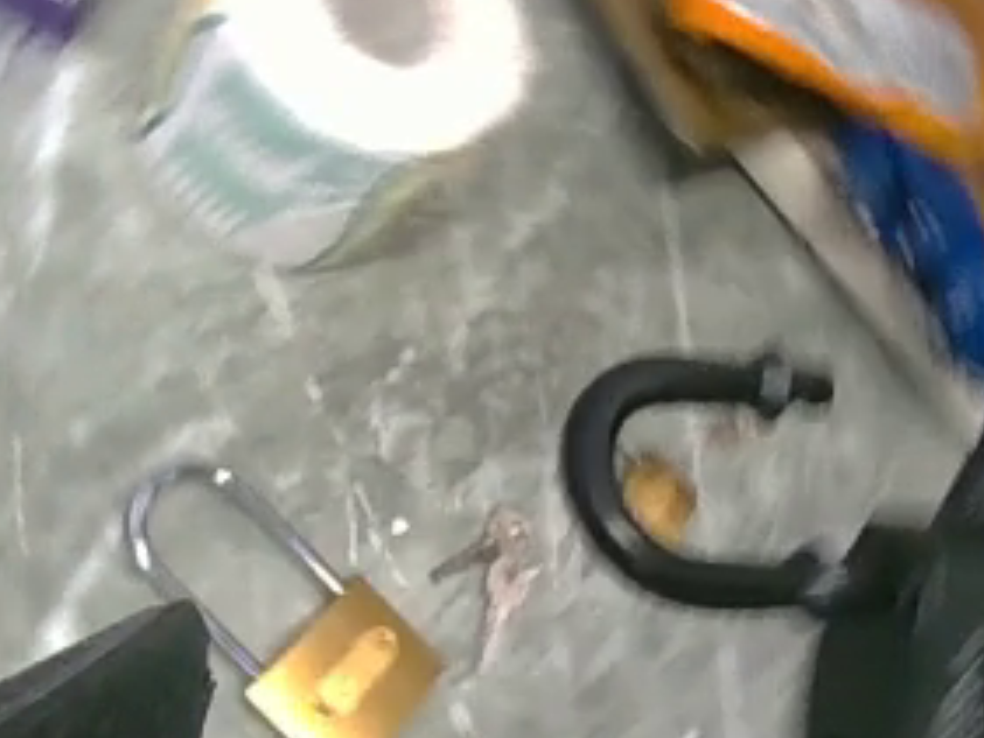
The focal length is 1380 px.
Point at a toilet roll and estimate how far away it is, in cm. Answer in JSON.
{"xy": [351, 33], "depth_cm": 41.6}
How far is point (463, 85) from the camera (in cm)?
43.4
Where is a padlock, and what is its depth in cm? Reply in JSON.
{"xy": [351, 680], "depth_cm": 44.4}
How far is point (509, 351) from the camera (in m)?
0.53
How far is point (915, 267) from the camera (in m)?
0.59
